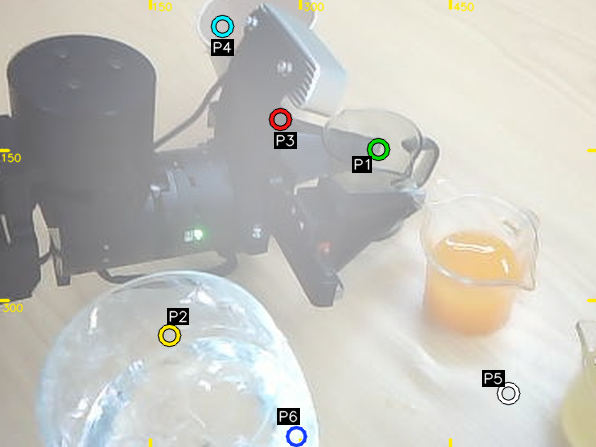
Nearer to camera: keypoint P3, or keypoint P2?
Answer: keypoint P2
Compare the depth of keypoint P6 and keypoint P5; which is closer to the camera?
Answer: keypoint P6
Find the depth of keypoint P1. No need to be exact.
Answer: 43 cm
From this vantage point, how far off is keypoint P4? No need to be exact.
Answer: 47 cm
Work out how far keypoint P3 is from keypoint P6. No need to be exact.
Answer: 18 cm
